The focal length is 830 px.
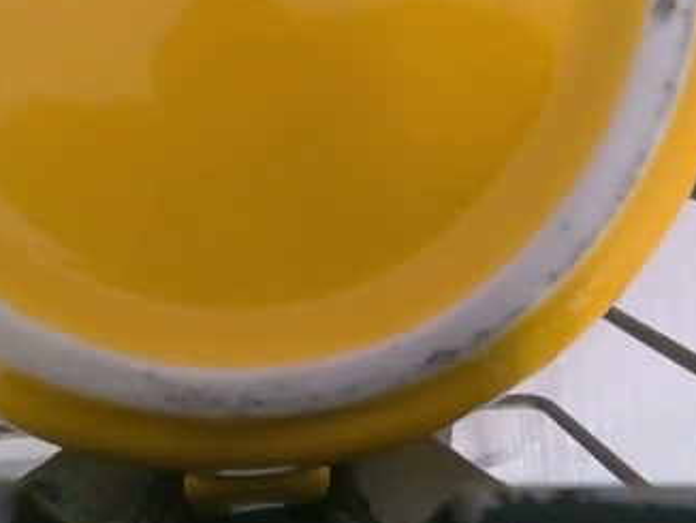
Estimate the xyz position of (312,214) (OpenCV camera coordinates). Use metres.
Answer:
(-0.003, -0.005, 0.079)

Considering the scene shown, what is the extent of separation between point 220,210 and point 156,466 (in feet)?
0.083

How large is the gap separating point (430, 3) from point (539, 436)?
6.03 inches

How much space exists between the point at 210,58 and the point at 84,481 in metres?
0.042

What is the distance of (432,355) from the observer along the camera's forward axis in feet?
0.249

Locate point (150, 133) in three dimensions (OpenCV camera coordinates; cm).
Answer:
(-1.9, -1.2, 7.8)

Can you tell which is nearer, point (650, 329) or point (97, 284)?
point (97, 284)

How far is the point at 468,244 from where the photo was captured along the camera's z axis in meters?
0.079

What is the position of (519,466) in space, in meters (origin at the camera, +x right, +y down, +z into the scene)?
(0.042, 0.051, 0.212)

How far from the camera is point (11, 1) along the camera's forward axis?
0.249ft

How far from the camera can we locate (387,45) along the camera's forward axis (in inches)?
3.14

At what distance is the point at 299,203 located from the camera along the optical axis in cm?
7.9

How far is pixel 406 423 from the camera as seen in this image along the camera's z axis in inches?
3.10

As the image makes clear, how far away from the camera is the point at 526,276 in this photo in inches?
3.03

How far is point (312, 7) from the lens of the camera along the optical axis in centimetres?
7.9

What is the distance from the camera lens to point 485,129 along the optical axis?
3.19 inches

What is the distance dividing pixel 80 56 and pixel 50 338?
1.06 inches

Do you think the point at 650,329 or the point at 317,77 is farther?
the point at 650,329

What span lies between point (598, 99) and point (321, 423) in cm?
3.9

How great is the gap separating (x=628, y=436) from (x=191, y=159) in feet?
0.576

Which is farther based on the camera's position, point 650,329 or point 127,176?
point 650,329
